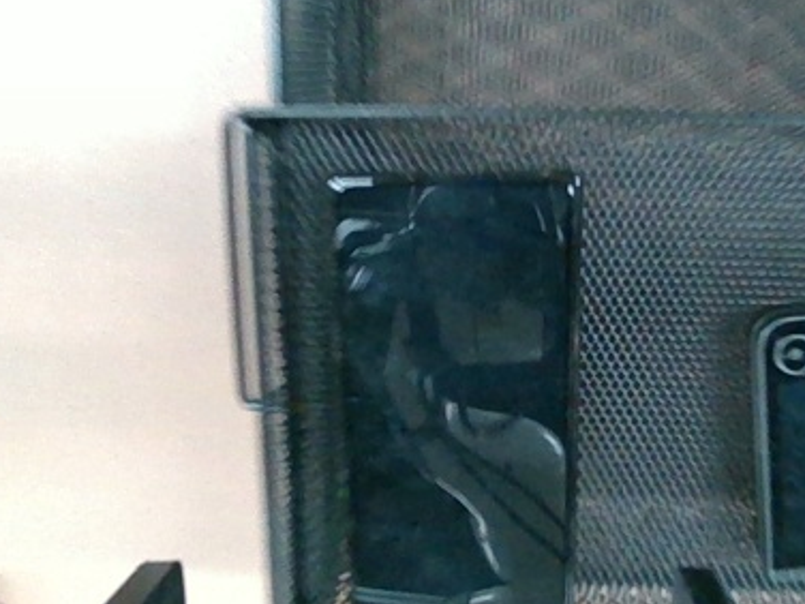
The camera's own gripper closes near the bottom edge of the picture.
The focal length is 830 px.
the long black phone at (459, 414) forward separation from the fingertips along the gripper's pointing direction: 3.3 inches
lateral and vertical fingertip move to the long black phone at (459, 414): 0.1 inches to the right / 0.5 inches up
